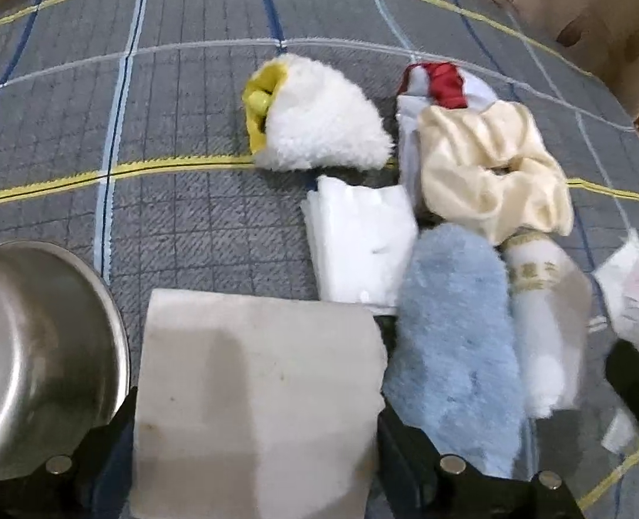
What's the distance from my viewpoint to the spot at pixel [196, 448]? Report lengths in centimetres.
about 8.4 cm
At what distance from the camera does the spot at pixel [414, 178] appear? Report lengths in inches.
about 6.8 in
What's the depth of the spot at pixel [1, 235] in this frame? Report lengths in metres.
about 0.131 m
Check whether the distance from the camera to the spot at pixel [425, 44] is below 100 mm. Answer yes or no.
no
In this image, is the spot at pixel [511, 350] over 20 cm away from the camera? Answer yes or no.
no
